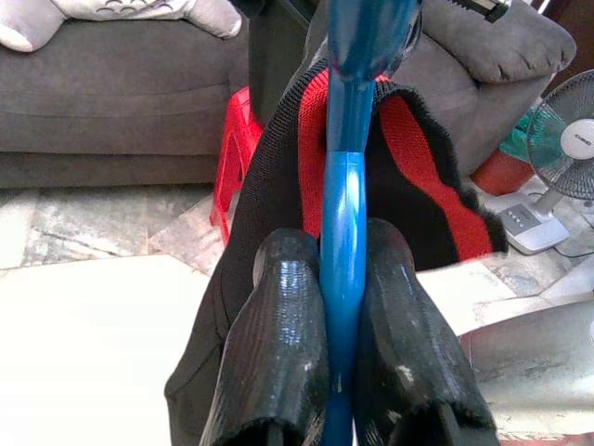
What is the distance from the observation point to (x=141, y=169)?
0.94 meters

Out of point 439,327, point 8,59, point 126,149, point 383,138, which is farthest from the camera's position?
point 126,149

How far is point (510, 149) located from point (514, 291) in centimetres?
49.2

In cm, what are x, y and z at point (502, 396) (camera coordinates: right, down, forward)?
(15.8, 13.6, 29.2)

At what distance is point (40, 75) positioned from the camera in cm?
74.0

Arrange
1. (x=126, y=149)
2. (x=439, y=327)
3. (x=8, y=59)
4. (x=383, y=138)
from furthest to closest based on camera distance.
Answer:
(x=126, y=149)
(x=8, y=59)
(x=383, y=138)
(x=439, y=327)

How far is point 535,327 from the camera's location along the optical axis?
0.943ft

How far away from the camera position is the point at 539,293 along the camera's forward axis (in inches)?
46.65

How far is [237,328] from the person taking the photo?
63 millimetres

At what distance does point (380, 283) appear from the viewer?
7.2 cm

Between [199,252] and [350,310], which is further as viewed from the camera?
[199,252]

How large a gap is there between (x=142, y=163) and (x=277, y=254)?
94.7 cm

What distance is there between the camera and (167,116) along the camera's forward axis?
0.85 metres

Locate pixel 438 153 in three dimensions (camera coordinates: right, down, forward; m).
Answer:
(0.041, -0.021, 0.112)

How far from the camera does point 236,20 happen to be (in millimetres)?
913

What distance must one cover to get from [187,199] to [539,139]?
112.9cm

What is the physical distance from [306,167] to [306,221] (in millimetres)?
18

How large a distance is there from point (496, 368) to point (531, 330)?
0.04 m

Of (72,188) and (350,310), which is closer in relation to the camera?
(350,310)

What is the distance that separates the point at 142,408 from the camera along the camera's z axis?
733mm

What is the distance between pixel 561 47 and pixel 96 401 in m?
1.40

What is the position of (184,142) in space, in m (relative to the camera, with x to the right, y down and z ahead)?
(-0.283, -0.196, 0.910)

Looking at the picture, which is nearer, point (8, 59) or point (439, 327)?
point (439, 327)
